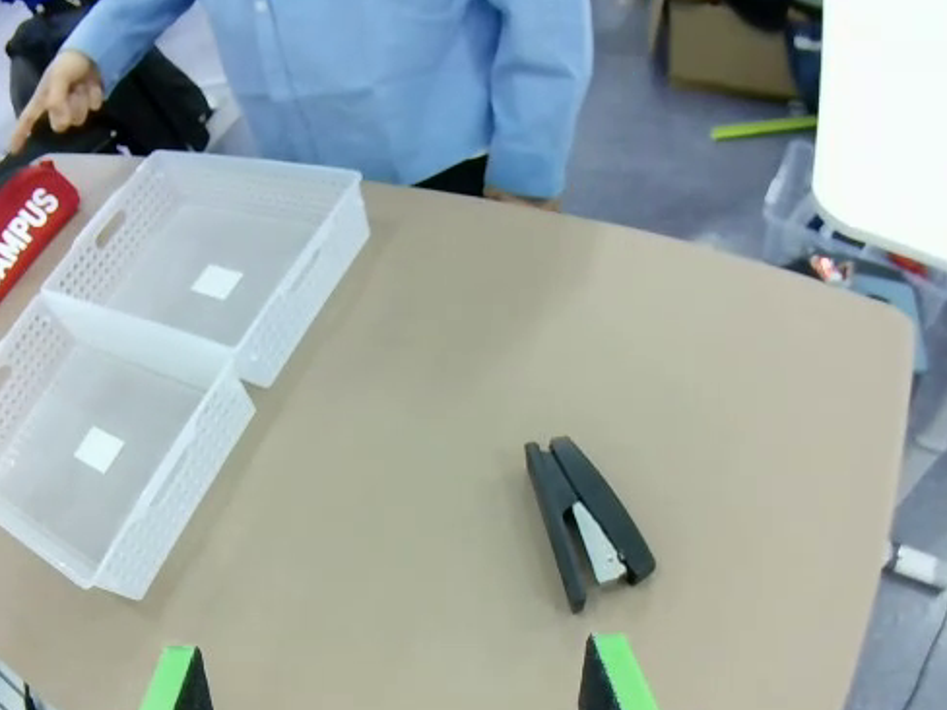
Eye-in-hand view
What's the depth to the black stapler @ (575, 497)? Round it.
approximately 18 in

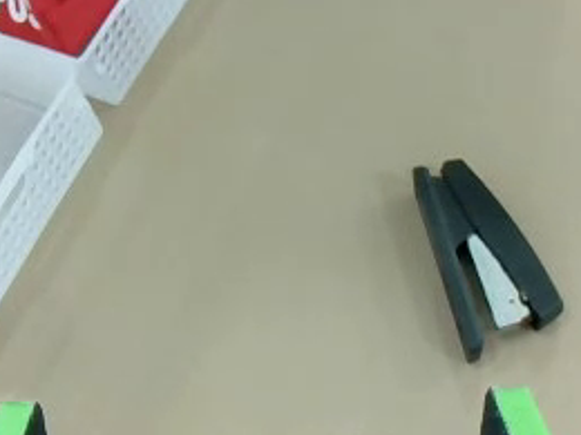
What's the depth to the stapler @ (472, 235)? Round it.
approximately 18 in

